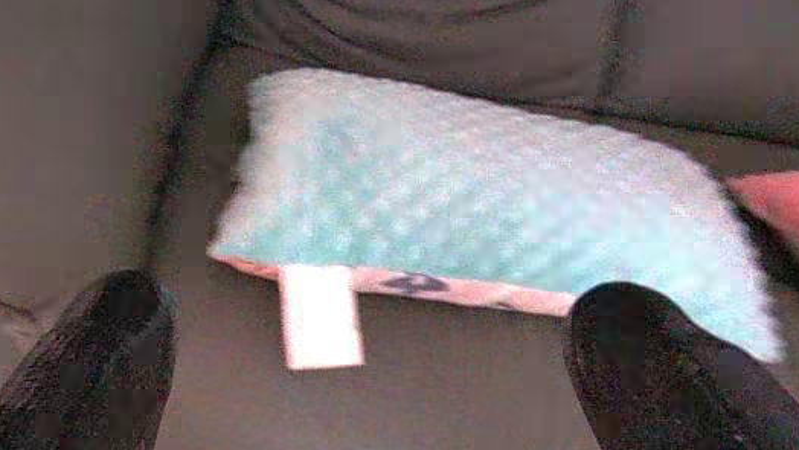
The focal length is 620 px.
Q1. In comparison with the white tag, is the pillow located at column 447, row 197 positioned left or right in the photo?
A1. right

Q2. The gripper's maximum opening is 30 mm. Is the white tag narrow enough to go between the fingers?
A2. no

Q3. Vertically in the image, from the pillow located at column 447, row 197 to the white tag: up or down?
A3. down

